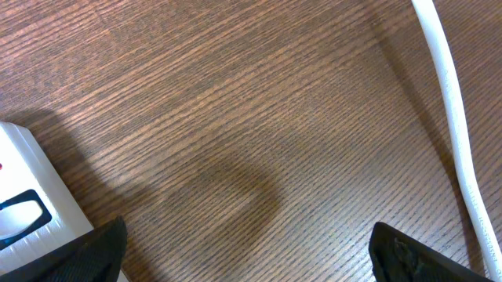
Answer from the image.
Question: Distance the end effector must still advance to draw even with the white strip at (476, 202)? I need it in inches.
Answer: 1.7

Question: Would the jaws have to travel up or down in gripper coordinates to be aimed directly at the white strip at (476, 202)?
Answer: down

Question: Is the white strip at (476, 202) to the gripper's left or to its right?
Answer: right

